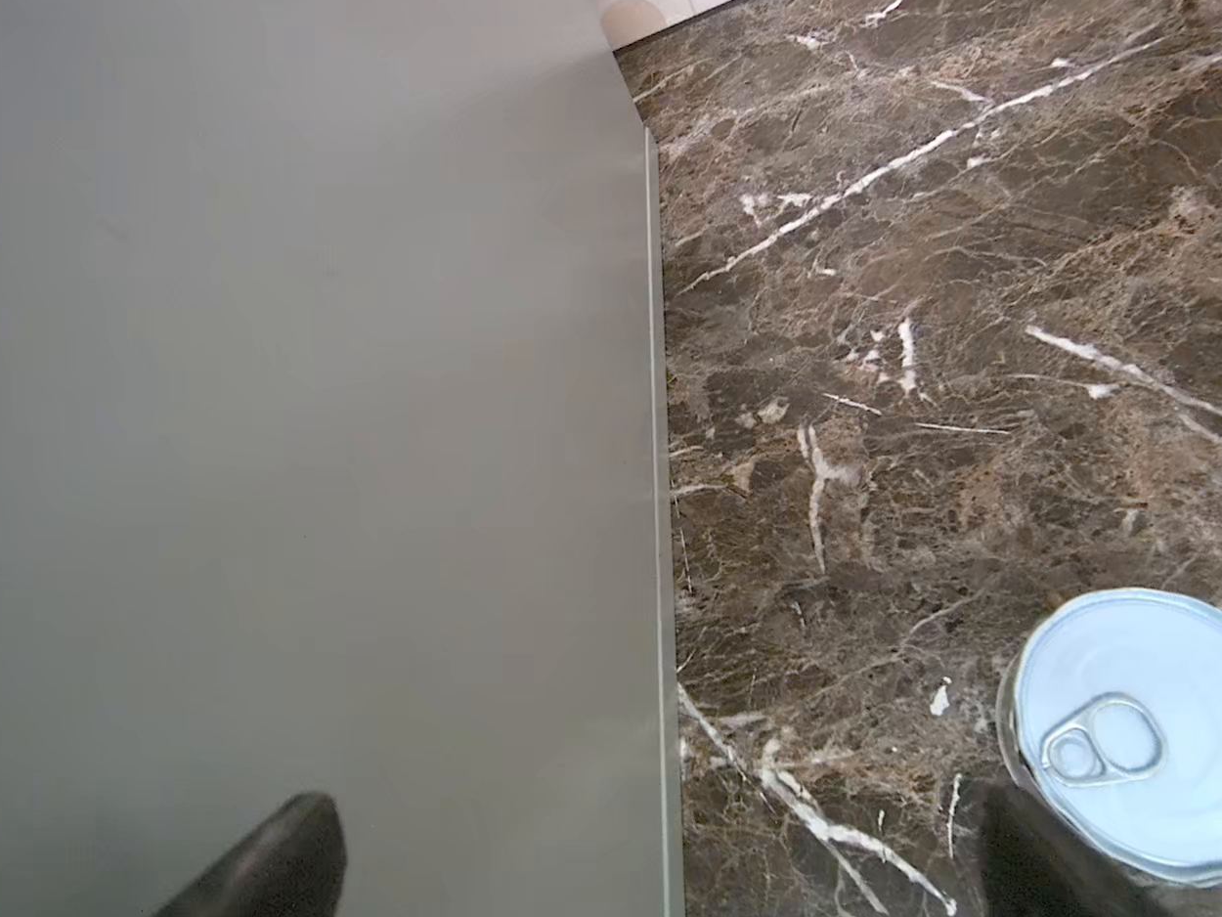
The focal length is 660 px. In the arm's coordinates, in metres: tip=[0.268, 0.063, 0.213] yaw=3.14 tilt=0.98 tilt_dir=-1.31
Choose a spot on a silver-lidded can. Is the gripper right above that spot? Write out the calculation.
Silver-lidded can: pixel (1163, 732)
Where the gripper would land: (837, 810)
Offset right in the image ≈ 0.104 m
Offset up in the image ≈ 0.019 m
Image right, in the arm's axes = (cos(yaw), sin(yaw)) = (cos(3.14), sin(3.14)) = (-1.000, 0.002)
Image up, in the arm's axes = (-sin(yaw), cos(yaw)) = (-0.002, -1.000)
Move = offset right · image right + offset up · image up = 0.104 · (-1.000, 0.002) + 0.019 · (-0.002, -1.000) = (-0.104, -0.019) m
Target = tip + move = (0.268, 0.063) + (-0.104, -0.019) = (0.164, 0.044) m
Length of the move = √((-0.104)² + (-0.019)²) = 0.106 m
Lined up (within 0.02 m)? 0.106 ≥ 0.02, so no
